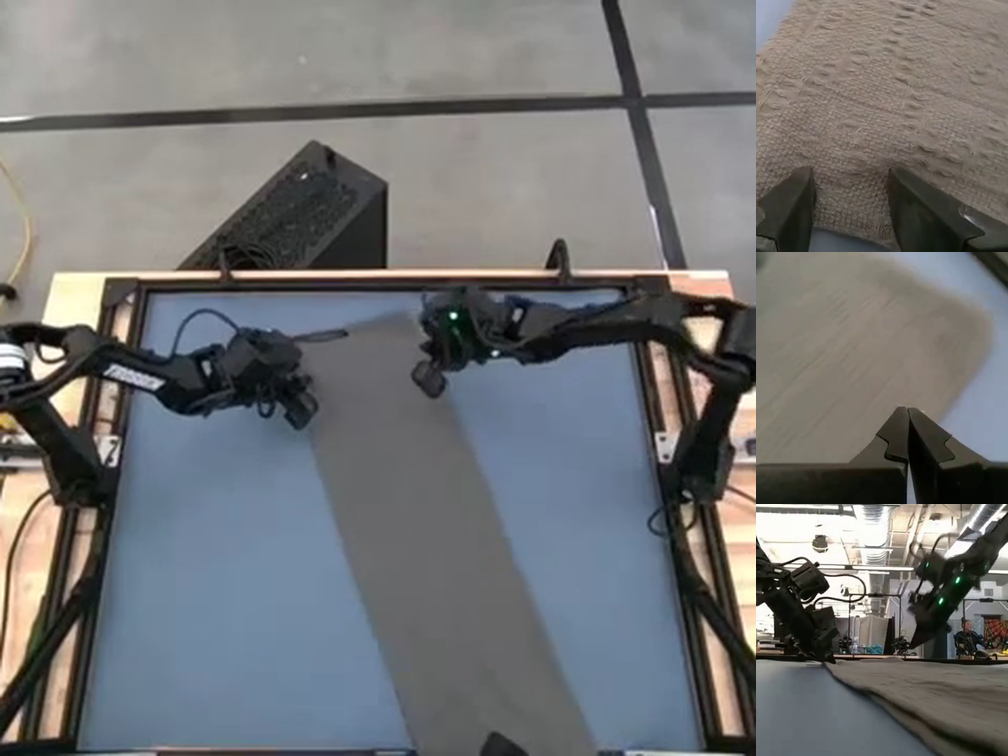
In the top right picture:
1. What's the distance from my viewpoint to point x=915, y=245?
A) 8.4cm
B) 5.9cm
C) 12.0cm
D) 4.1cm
A) 8.4cm
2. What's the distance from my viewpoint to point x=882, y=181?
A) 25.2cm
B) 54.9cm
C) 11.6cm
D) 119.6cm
C) 11.6cm
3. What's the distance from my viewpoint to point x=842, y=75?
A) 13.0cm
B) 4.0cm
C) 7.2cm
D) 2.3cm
A) 13.0cm
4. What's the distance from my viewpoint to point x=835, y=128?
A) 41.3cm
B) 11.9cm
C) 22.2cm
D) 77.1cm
B) 11.9cm
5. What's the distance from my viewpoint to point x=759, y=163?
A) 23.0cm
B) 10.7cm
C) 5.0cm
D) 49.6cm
B) 10.7cm
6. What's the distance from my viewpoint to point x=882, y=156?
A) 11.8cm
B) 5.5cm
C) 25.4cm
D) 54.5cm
A) 11.8cm
